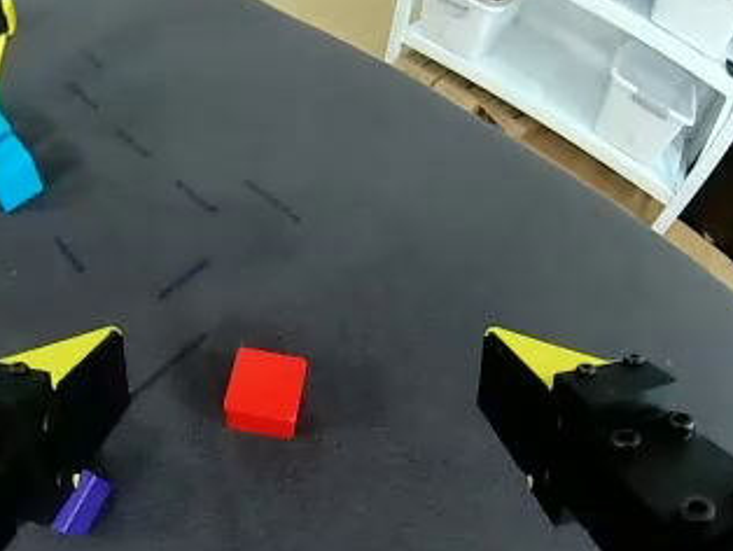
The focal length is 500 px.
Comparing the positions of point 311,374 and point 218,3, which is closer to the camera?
point 311,374

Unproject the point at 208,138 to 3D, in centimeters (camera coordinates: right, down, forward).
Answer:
(-10.6, -9.0, 31.2)

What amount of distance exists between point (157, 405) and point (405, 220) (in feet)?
0.588

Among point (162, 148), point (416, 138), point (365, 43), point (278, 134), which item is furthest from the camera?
point (365, 43)

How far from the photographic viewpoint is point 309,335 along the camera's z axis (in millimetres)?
252

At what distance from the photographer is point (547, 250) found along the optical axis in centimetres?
31.1

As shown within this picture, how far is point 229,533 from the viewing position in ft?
0.628

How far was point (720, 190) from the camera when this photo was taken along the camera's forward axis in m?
1.269

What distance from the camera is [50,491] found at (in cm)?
6.5

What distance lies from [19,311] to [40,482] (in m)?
0.206

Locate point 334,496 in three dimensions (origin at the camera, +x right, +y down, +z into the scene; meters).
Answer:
(-0.012, 0.102, 0.210)

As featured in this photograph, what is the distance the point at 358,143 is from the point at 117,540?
284 millimetres

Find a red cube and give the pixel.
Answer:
(267, 391)

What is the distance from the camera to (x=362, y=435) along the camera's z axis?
0.751 feet

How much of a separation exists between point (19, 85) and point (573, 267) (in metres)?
0.441

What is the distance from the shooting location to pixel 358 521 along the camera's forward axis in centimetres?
20.6

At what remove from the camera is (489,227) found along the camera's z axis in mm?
313
